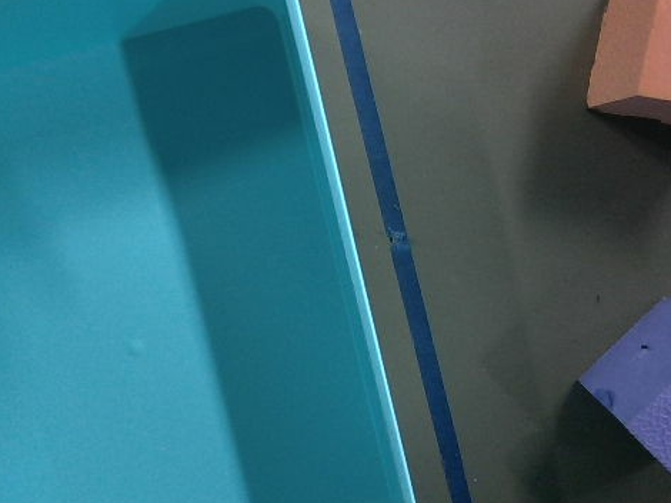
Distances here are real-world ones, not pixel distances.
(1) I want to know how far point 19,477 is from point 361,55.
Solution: around 28.3 cm
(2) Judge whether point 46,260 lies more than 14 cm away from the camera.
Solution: yes
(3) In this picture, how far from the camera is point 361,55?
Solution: around 32.0 cm
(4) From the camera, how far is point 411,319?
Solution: around 33.8 cm
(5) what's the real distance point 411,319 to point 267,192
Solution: around 9.7 cm
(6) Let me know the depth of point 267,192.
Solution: around 32.9 cm
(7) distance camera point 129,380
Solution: around 34.2 cm
